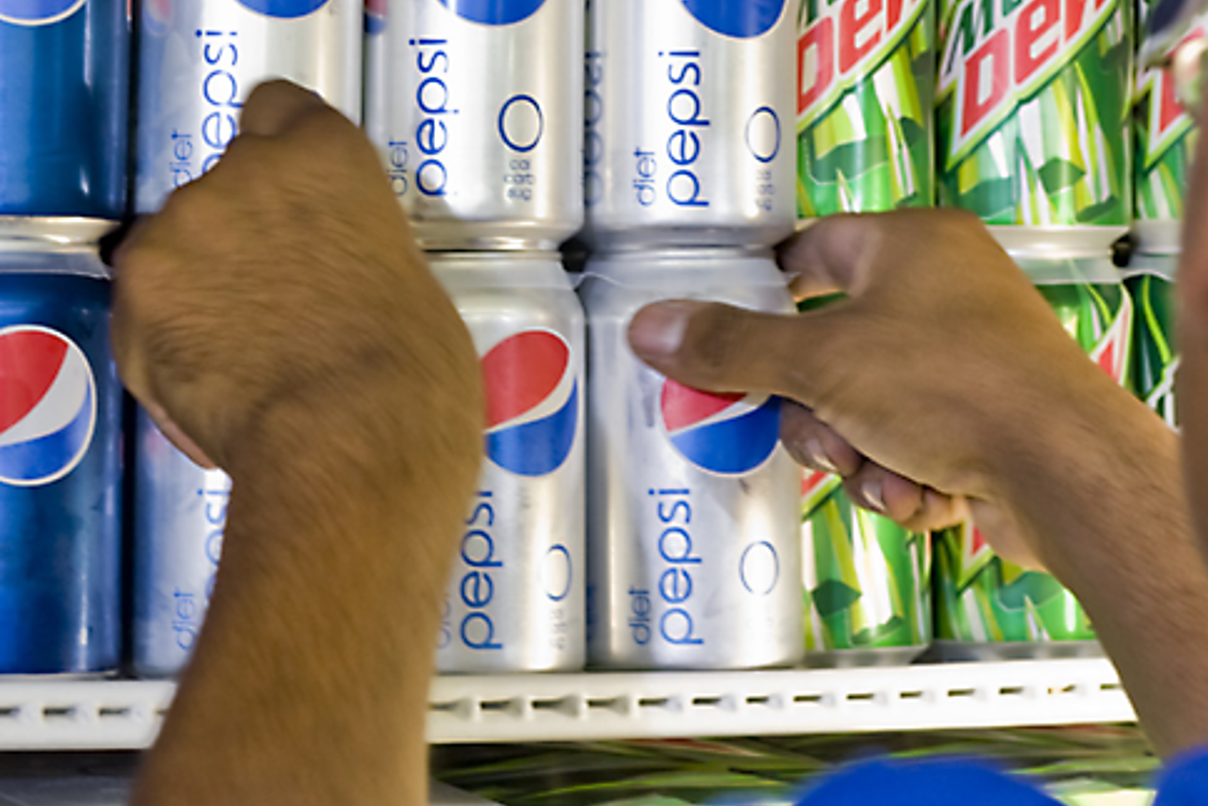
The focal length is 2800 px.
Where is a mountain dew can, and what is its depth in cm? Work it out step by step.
Pixel: (964, 552)
Edges: (989, 657), (1089, 228)
Size in the image = sqrt((1089 - 989)^2 + (657 - 228)^2) = 441 px
Real size ≈ 13.1 cm
Distance = focal length * real size / size in the image = 2800 * 13.1 / 441 = 83.2 cm
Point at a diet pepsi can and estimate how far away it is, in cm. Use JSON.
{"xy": [475, 18], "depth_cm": 76.6}
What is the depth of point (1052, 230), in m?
0.823
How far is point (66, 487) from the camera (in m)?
0.756
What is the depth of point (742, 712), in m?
0.774
